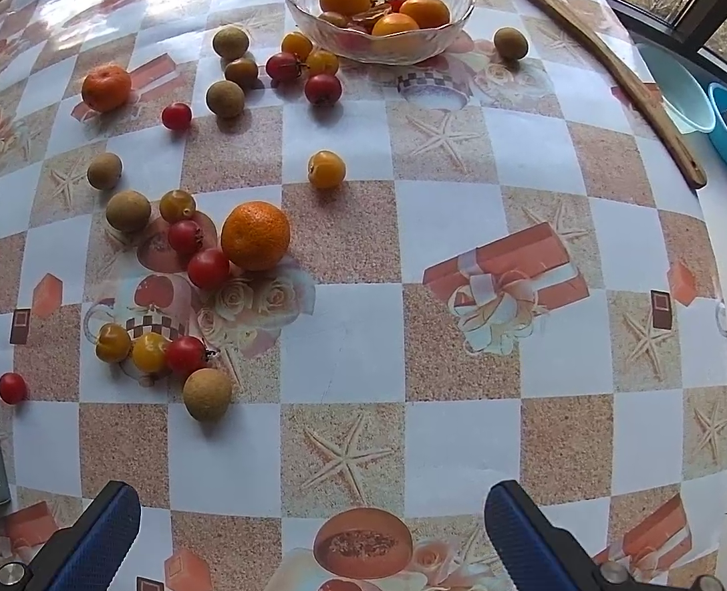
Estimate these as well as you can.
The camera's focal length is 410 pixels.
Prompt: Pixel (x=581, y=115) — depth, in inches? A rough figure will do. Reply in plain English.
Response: Relative to the camera, pixel (x=581, y=115) sits at a depth of 10 in.

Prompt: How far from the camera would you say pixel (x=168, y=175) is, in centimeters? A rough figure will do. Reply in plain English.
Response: The z-distance from the camera to pixel (x=168, y=175) is 24 cm.

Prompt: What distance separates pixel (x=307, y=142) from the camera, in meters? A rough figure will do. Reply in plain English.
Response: Pixel (x=307, y=142) lies at roughly 0.24 m from the camera.

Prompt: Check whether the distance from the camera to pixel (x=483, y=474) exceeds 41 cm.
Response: No.

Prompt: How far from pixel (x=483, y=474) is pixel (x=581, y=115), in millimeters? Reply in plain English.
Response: The distance from pixel (x=581, y=115) to pixel (x=483, y=474) is 259 mm.

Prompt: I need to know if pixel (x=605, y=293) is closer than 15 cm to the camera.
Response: No.

